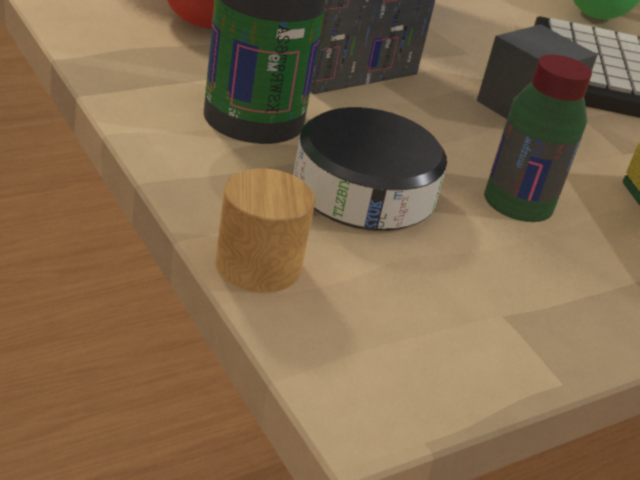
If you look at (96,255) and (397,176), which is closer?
(397,176)

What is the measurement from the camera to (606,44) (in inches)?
29.92

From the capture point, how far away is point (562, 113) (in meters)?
0.521

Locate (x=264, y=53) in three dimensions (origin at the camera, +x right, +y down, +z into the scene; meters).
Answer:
(-0.032, -0.107, 0.545)

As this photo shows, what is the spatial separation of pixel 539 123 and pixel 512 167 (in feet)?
0.107

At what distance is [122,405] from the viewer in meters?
1.286

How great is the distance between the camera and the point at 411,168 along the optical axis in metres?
0.518

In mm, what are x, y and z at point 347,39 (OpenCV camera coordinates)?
(18, -134, 633)

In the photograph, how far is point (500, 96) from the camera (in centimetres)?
66.0

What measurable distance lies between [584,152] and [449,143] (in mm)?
96

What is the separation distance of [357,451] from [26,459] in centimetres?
90.2

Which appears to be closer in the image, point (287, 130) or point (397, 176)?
point (397, 176)

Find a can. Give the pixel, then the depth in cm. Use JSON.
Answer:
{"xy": [370, 168], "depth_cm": 51.1}

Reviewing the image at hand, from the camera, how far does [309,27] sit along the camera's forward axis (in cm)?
54.7

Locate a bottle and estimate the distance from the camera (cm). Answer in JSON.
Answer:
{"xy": [540, 141], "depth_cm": 52.8}

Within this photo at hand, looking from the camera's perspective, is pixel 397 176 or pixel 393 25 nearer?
pixel 397 176

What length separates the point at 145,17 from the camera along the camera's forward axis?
70.0cm

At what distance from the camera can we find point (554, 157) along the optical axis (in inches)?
21.00

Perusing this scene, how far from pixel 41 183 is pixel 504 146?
127.0 cm
